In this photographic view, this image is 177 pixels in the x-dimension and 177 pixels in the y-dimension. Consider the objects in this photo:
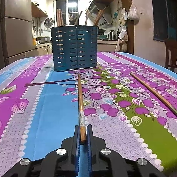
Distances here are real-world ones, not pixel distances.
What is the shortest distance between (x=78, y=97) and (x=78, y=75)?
0.130 m

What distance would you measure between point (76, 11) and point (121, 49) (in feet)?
8.548

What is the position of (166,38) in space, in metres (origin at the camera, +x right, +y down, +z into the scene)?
(1.352, -0.891, 1.601)

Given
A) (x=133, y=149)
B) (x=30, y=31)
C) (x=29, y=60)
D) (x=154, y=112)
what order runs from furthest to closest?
(x=30, y=31) → (x=29, y=60) → (x=154, y=112) → (x=133, y=149)

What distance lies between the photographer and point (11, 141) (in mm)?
110

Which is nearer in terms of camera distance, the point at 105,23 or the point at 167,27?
the point at 167,27

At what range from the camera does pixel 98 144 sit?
8.4 cm

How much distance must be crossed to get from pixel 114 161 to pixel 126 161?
0.037ft

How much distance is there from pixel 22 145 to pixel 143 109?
17.7 centimetres

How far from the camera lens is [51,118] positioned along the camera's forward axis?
15.6cm

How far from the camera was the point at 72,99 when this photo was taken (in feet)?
0.668

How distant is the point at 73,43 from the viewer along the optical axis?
1.113 feet

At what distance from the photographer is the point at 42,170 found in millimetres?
49

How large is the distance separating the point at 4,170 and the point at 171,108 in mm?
252

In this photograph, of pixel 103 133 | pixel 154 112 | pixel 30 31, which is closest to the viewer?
pixel 103 133

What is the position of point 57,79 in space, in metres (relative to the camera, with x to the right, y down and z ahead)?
(-0.081, -0.025, 0.300)

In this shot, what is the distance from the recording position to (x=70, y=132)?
133 mm

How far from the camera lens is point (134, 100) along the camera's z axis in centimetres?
19.9

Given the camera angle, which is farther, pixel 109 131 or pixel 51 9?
pixel 51 9

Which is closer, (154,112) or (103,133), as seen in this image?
(103,133)

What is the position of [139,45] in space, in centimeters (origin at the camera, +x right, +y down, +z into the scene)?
(74.1, -62.6, 152.0)

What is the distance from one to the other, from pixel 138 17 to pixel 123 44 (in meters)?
0.474

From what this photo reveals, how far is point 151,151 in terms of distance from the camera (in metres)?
0.100
